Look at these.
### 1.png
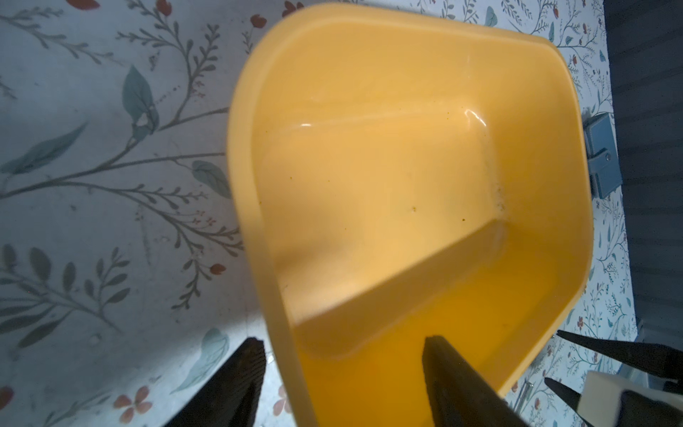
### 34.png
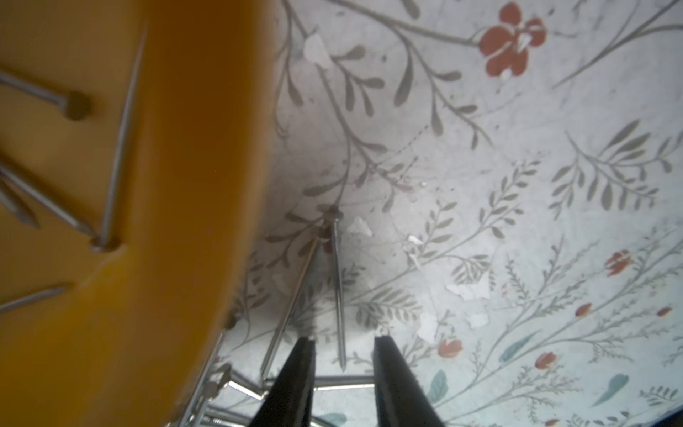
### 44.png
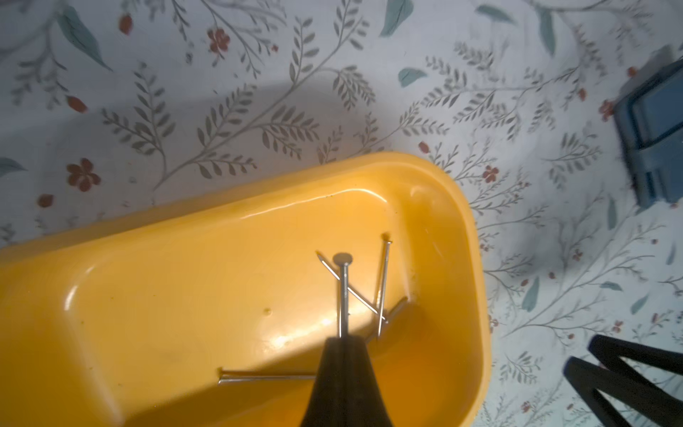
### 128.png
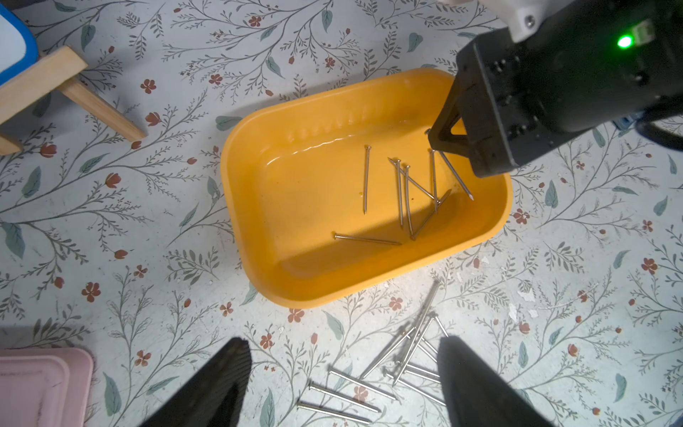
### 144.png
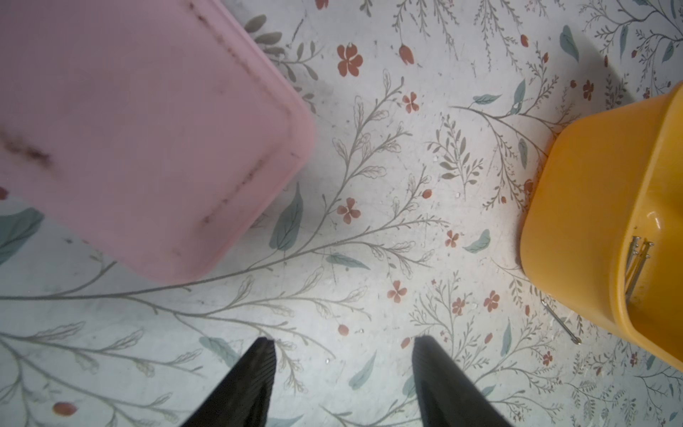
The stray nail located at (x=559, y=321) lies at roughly 23.0cm from the camera.
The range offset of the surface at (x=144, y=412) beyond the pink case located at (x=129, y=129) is 3.4cm.
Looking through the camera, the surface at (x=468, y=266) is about 18.1cm away.
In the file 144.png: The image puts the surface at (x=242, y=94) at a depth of 9.0cm.
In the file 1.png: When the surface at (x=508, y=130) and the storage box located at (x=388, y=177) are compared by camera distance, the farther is the surface at (x=508, y=130).
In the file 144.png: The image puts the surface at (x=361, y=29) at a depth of 13.6cm.
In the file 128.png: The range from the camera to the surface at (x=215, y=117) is 27.4cm.
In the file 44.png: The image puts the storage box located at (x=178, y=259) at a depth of 14.9cm.
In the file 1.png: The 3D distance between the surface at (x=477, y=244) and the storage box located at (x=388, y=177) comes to 11.1cm.
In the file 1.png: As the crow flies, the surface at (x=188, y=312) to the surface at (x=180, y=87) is 9.6cm.
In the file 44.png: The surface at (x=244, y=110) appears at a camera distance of 15.0cm.
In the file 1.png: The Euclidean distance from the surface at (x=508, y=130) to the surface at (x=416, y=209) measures 11.4cm.
